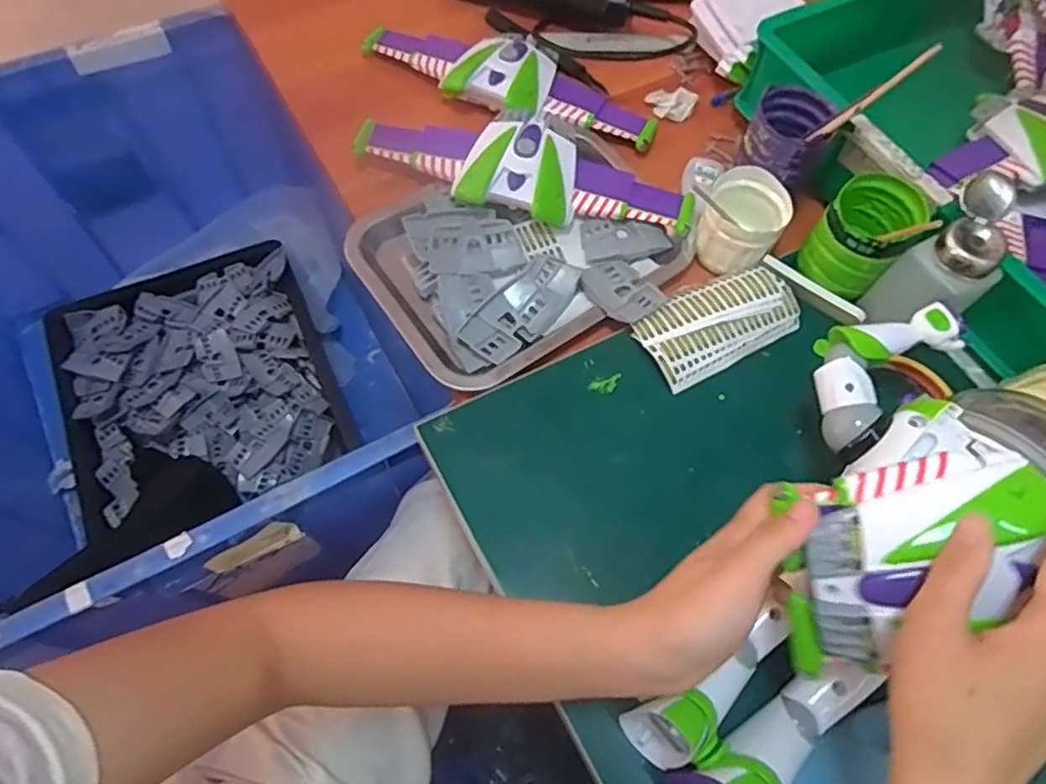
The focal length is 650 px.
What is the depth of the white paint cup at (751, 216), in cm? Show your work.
Opposite edges: (738, 165), (738, 272)
Real size: about 8.7 cm
Size in pixels = 272 - 165 = 107 px
Distance = focal length * real size / size in pixels = 650 * 8.7 / 107 = 52.9 cm
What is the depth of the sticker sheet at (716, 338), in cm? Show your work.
Opposite edges: (654, 361), (791, 287)
Real size: about 11.9 cm
Size in pixels = sqrt((791 - 654)^2 + (361 - 287)^2) = 156 px
Distance = focal length * real size / size in pixels = 650 * 11.9 / 156 = 49.6 cm
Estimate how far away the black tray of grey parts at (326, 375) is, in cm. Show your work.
Opposite edges: (62, 432), (321, 339)
Real size: about 36.3 cm
Size in pixels = sqrt((321 - 62)^2 + (432 - 339)^2) = 275 px
Distance = focal length * real size / size in pixels = 650 * 36.3 / 275 = 85.8 cm
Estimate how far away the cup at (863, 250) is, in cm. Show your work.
Opposite edges: (902, 179), (828, 290)
Real size: about 10.1 cm
Size in pixels = sqrt((902 - 828)^2 + (290 - 179)^2) = 133 px
Distance = focal length * real size / size in pixels = 650 * 10.1 / 133 = 49.4 cm
